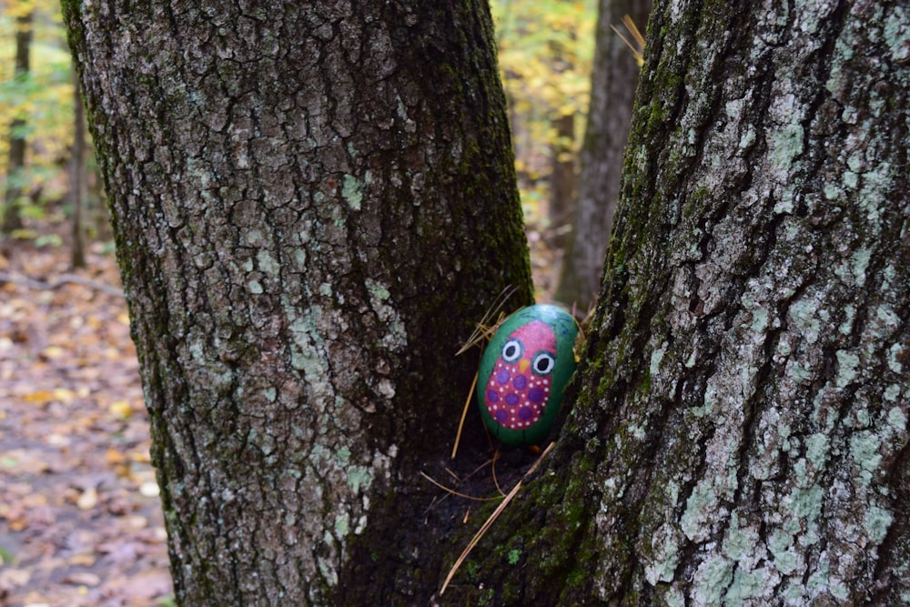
closest to cam between the painted rock and pixel x=833, y=252? Reply in plain English.
=> Pixel x=833, y=252, it seems.
Measure how far the pine needle seen at x=492, y=519 and the painted rock seen at x=526, y=373 are from each other. Reply in plain English.
=> Straight line: 8.6 cm.
Depth to pixel x=145, y=127, please. Reply in plain English.
=> Roughly 47.7 cm from the viewpoint.
ok so pixel x=340, y=470 and pixel x=901, y=348, which one is further away from the camera in this shot
Reply in plain English.
=> Pixel x=340, y=470 is more distant.
I want to know how far the pine needle seen at x=492, y=519 is from the camera. Reply in plain English.
=> That's 48.7 cm.
I want to know how far pixel x=833, y=252 is from pixel x=340, y=470. Reply in plain English.
=> I'd say 26.3 cm.
